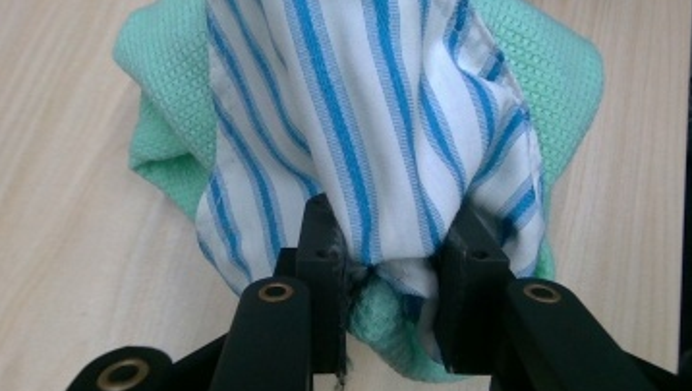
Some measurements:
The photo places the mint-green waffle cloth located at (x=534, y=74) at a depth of 10cm.
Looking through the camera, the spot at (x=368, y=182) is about 8cm away.
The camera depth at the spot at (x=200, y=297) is 17cm.
